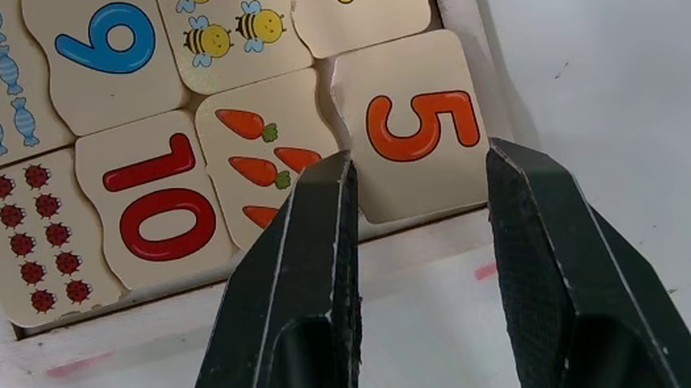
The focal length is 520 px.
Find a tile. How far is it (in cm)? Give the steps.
Pixel: (413, 120)
Edge pixels: (391, 43), (433, 211)
Size in pixels = sqrt((433 - 391)^2 + (211 - 43)^2) = 173 px
True size ≈ 3.7 cm
Depth = focal length * true size / size in pixels = 520 * 3.7 / 173 = 11.1 cm
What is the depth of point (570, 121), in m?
0.11
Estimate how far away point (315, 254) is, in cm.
6.8
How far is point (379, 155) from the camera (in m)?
0.11
